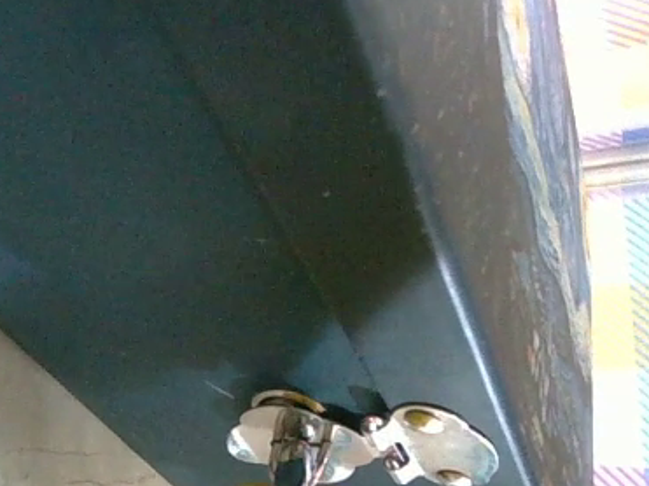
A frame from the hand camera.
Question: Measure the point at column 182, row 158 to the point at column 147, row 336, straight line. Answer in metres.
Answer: 0.036 metres

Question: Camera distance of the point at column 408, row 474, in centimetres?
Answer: 10.0 centimetres

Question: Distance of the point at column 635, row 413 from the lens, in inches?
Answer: 25.0 inches

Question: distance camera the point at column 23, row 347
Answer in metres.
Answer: 0.106 metres

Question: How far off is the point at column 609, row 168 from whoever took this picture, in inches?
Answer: 27.9 inches

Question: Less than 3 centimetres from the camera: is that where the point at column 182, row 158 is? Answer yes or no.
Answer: No

